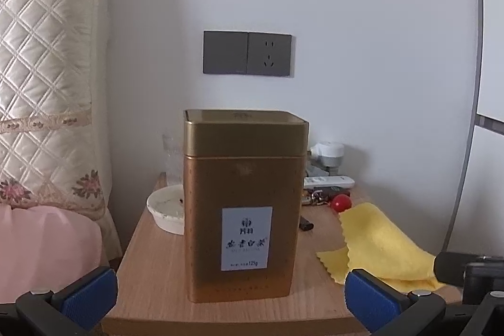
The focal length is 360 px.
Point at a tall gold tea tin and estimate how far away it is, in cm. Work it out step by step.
Location: (242, 159)
Edge pixels: (184, 205), (299, 207)
Size in pixels = √((299 − 184)² + (207 − 205)²) = 115 px
Real size ≈ 9.5 cm
Distance from the camera = focal length × real size / size in pixels = 360 × 9.5 / 115 = 29.7 cm
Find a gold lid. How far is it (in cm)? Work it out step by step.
Location: (211, 131)
Edge pixels: (184, 133), (308, 133)
Size in pixels = 308 − 184 = 124 px
Real size ≈ 9.5 cm
Distance from the camera = focal length × real size / size in pixels = 360 × 9.5 / 124 = 27.6 cm
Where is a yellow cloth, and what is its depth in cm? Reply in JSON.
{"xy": [379, 249], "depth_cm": 33.3}
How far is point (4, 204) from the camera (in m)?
0.587
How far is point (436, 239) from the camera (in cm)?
77.8
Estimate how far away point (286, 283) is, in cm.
32.5
